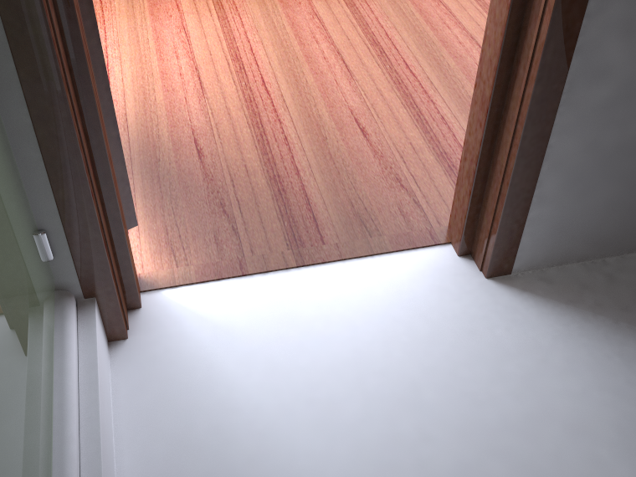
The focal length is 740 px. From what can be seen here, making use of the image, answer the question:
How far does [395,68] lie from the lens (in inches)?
87.1

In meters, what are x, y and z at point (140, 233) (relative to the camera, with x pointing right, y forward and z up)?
(-0.40, 1.66, 0.01)

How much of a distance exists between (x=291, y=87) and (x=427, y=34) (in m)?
0.53

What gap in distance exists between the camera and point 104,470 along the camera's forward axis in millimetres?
1105

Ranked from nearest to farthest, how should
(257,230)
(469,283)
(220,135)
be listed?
(469,283), (257,230), (220,135)

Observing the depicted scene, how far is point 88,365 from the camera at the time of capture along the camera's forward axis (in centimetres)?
123

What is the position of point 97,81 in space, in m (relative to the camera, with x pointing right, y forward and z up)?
(-0.37, 1.25, 0.26)

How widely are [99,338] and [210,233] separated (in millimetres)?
434

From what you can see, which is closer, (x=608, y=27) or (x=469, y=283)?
(x=608, y=27)

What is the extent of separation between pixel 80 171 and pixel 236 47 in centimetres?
123

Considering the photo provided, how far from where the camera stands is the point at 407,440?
4.22 feet

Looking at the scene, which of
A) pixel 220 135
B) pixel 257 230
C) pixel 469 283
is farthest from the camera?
pixel 220 135

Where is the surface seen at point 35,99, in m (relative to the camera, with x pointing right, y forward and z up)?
(-0.41, 1.06, 0.20)

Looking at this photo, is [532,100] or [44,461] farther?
[532,100]

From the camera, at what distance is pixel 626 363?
1420mm

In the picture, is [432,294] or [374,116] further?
[374,116]

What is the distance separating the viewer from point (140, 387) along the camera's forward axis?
4.45ft

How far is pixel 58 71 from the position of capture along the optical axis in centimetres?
104

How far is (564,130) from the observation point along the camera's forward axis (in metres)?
1.35

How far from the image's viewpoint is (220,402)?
4.38 feet

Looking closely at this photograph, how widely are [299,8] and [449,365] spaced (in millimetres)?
1508

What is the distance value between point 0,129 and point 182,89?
1.10 metres

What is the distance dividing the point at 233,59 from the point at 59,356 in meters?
1.28
